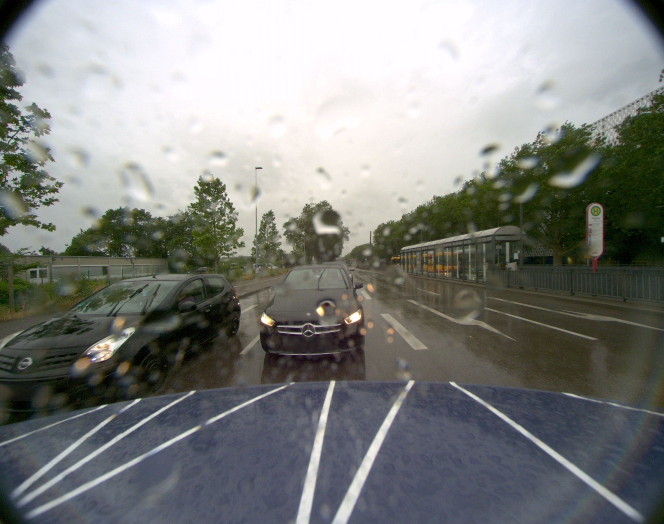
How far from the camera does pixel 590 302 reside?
747 cm

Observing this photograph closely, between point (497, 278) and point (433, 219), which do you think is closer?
point (497, 278)

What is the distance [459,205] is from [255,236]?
3525 cm

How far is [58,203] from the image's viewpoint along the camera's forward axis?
806cm

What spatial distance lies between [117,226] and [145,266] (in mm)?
15039

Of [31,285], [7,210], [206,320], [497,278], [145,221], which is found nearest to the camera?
[206,320]

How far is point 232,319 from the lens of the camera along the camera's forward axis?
506 centimetres

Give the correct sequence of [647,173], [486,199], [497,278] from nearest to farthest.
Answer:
[497,278]
[647,173]
[486,199]

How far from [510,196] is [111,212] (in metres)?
79.1

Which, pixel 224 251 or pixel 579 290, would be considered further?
pixel 224 251

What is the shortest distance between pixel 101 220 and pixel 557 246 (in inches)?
3494

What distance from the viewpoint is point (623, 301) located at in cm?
671

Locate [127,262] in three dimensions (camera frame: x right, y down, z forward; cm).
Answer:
(-3918, -37, 4450)

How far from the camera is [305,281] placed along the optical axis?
19.3 ft

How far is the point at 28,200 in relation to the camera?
7.46 metres

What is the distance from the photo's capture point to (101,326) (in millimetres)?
2926

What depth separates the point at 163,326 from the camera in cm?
321

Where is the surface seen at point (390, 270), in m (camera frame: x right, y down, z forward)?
(8.19, 0.88, 33.51)

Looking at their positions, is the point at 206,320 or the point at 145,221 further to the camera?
the point at 145,221

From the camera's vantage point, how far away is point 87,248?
56.7m

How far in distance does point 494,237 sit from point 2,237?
1932 centimetres

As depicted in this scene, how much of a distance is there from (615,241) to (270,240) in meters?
54.1

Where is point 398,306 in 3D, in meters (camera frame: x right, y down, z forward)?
(2.39, 1.53, 8.56)
